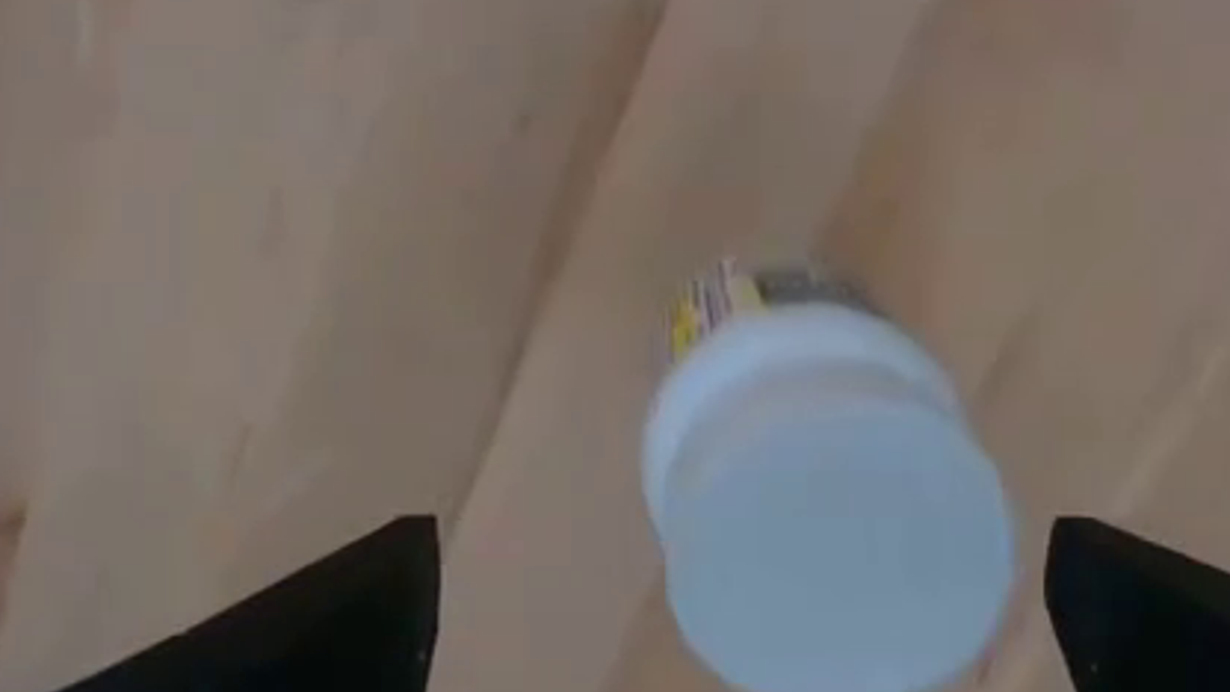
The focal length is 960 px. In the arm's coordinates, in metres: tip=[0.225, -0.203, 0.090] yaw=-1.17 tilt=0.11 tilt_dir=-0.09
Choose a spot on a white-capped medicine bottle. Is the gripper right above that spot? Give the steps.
White-capped medicine bottle: at (829, 507)
Spot straight below the gripper: (751, 534)
Gap right in the picture ≈ 0.009 m
Gap up in the picture ≈ 0.004 m
Picture right, in the arm's axes = (cos(yaw), sin(yaw)) = (cos(-1.17), sin(-1.17)) = (0.390, -0.921)
Picture up, in the arm's axes = (-sin(yaw), cos(yaw)) = (0.921, 0.390)
Move = gap right × picture right + gap up × picture up = 0.009 × (0.390, -0.921) + 0.004 × (0.921, 0.390) = (0.007, -0.007) m
New position = tip + move = (0.225, -0.203) + (0.007, -0.007) = (0.232, -0.210) m
Length of the move = √(0.007² + (-0.007)²) = 0.010 m
Lined up (within 0.02 m)? 0.010 < 0.02, so yes
